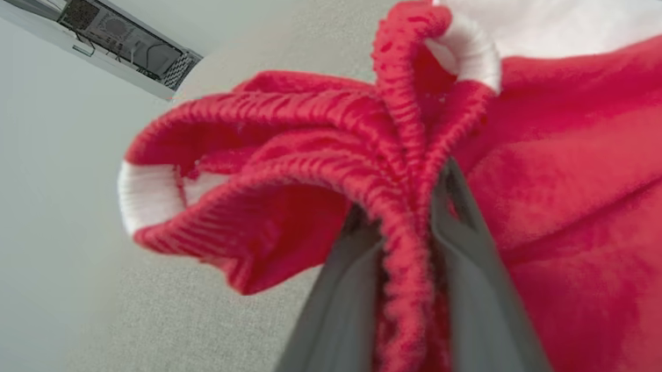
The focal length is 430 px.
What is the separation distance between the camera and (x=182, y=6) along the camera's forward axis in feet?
3.405

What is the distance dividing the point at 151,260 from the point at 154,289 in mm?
36

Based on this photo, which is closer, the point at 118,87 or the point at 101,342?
the point at 101,342

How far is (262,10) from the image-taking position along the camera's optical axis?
954mm

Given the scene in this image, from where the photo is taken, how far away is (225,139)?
4.58 inches

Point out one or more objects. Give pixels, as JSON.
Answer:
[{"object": "red waistband", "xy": [405, 186]}]

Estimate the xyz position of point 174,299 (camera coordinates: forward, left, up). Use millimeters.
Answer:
(392, 127, -92)

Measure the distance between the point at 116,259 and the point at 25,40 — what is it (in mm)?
581

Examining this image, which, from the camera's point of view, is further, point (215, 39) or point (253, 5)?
point (215, 39)

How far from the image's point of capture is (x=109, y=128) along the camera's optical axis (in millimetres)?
957

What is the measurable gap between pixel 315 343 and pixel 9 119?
987 millimetres

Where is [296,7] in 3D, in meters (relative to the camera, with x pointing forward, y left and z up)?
(0.472, 0.039, 0.198)

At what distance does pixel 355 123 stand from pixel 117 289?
1.558 ft

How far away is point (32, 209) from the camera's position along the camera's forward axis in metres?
0.888

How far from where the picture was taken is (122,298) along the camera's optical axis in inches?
18.74

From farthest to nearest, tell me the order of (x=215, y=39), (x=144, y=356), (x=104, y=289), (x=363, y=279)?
1. (x=215, y=39)
2. (x=104, y=289)
3. (x=144, y=356)
4. (x=363, y=279)

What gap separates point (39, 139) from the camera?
884 millimetres

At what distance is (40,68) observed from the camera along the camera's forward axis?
873mm
